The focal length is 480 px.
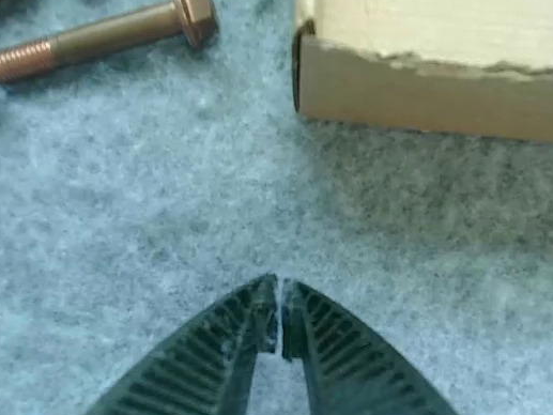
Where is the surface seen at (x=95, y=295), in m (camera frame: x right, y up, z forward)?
(-0.051, -0.025, 0.142)

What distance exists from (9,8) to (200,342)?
123mm

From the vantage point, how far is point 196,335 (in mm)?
104

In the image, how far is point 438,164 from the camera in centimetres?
14.3

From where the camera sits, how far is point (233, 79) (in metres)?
0.148

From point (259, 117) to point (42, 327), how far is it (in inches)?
3.37

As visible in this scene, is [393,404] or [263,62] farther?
[263,62]

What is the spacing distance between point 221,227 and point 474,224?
7.5 centimetres

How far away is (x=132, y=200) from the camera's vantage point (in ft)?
0.475

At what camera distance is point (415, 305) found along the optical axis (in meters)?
0.138

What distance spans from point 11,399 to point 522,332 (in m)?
0.145

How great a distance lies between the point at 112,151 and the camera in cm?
14.7

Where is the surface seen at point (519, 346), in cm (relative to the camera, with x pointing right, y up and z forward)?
(7.0, -4.0, 13.5)

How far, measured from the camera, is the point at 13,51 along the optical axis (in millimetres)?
145

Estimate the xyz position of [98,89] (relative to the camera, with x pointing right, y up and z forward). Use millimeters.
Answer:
(-53, 36, 150)

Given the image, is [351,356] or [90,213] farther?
[90,213]

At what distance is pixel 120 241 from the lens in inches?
5.65

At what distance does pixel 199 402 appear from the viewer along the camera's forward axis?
0.284ft

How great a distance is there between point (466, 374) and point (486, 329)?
0.014 metres

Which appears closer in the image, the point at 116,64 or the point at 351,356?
the point at 351,356
